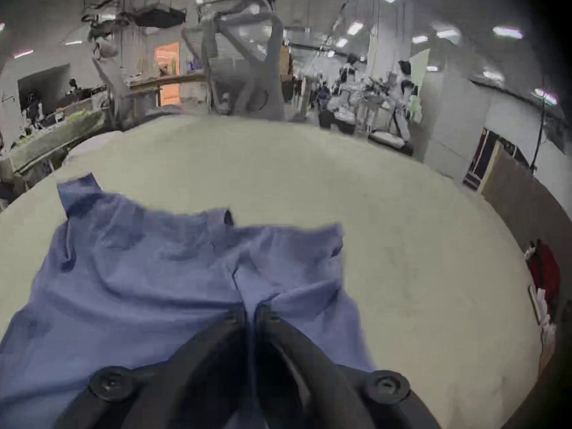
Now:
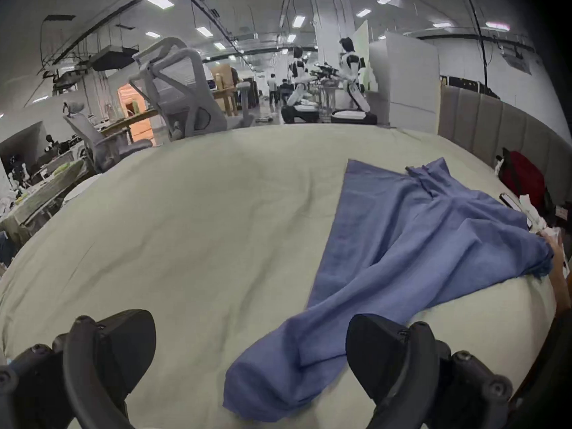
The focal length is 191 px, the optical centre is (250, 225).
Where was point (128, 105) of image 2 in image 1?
[162, 68]
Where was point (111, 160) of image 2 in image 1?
[133, 119]
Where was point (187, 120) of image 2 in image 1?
[240, 95]
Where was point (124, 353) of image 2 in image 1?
on the gripper
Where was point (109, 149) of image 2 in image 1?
[134, 106]
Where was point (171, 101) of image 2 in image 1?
[227, 68]
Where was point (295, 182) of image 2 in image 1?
[419, 245]
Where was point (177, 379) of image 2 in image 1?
out of view
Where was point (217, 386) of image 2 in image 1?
out of view
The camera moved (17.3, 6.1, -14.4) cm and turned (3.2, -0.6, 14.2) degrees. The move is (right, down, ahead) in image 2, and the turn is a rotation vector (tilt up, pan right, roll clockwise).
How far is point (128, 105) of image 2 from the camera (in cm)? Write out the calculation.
Match in image 1: (162, 68)
Lens distortion: too large to triangulate
Depth ≈ 521.0 cm
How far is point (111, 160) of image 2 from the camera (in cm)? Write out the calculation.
Match in image 1: (133, 119)
Lens distortion: too large to triangulate
Depth ≈ 122.0 cm
